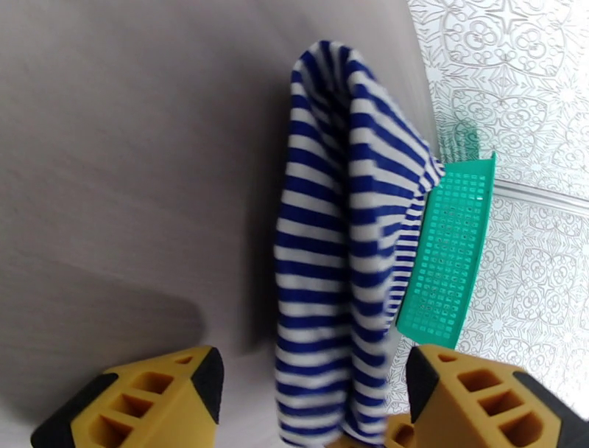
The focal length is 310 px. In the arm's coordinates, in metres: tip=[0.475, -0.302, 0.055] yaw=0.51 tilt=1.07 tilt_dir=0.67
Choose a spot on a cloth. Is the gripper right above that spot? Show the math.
Cloth: at (361, 169)
Where the gripper would land: (277, 357)
Offset right in the image ≈ 0.025 m
Offset up in the image ≈ 0.059 m
Image right, in the arm's axes = (cos(yaw), sin(yaw)) = (cos(0.51), sin(0.51)) = (0.873, 0.488)
Image up, in the arm's axes = (-sin(yaw), cos(yaw)) = (-0.488, 0.873)
Move = offset right × image right + offset up × image up = 0.025 × (0.873, 0.488) + 0.059 × (-0.488, 0.873) = (-0.007, 0.064) m
Target = tip + move = (0.475, -0.302) + (-0.007, 0.064) = (0.468, -0.238) m
Length of the move = √((-0.007)² + 0.064²) = 0.064 m
Lined up (within 0.02 m)? 0.064 ≥ 0.02, so no
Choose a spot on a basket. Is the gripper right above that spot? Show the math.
Basket: at (436, 301)
Where the gripper would land: (277, 357)
Offset right in the image ≈ 0.355 m
Offset up in the image ≈ -0.185 m (as if seen from straight overhead; perspective puts the point's pixel above the landing spot)
Image right, in the arm's axes = (cos(yaw), sin(yaw)) = (cos(0.51), sin(0.51)) = (0.873, 0.488)
Image up, in the arm's axes = (-sin(yaw), cos(yaw)) = (-0.488, 0.873)
Move = offset right × image right + offset up × image up = 0.355 × (0.873, 0.488) + (-0.185) × (-0.488, 0.873) = (0.400, 0.012) m
Target = tip + move = (0.475, -0.302) + (0.400, 0.012) = (0.875, -0.290) m
Length of the move = √(0.400² + 0.012²) = 0.400 m
Lined up (within 0.02 m)? 0.400 ≥ 0.02, so no
